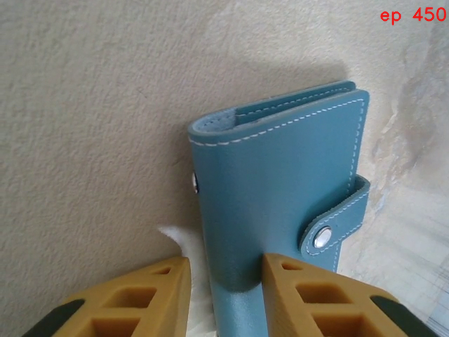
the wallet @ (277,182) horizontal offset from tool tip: right: 0.016 meters
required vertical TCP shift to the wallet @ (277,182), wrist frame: up: 0.032 meters
